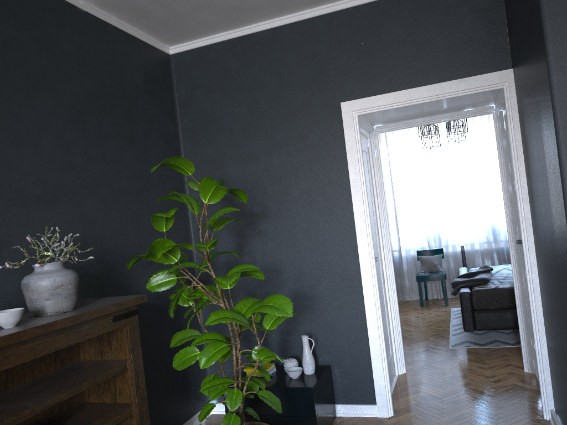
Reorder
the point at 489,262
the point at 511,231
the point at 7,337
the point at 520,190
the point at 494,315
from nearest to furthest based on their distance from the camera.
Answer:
1. the point at 7,337
2. the point at 520,190
3. the point at 511,231
4. the point at 494,315
5. the point at 489,262

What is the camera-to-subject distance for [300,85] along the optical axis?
3.67m

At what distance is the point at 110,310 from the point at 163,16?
2.16 meters

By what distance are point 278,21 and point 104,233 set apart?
2016 millimetres

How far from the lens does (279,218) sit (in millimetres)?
3758

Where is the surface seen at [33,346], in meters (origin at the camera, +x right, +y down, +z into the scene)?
(-0.99, 0.50, 1.95)

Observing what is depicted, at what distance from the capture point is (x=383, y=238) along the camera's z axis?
440cm

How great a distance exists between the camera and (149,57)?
3.74m

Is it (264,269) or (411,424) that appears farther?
(264,269)

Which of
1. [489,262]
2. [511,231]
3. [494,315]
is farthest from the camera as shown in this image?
[489,262]

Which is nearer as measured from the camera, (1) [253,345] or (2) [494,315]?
(1) [253,345]

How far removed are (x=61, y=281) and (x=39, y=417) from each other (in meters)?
0.74

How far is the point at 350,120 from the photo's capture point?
3.52m

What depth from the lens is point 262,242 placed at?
12.5 ft

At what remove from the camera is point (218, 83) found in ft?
12.8

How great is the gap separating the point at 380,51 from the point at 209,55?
1.36m

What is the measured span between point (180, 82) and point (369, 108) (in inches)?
62.0

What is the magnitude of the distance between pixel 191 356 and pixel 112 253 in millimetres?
834

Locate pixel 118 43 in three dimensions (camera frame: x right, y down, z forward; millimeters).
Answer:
(-1143, -1224, 3395)

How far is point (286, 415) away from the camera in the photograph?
322 centimetres

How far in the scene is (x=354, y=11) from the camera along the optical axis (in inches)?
139

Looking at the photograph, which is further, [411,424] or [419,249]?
[419,249]

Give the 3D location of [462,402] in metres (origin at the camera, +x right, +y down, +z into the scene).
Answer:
(1.31, 1.34, 3.60)
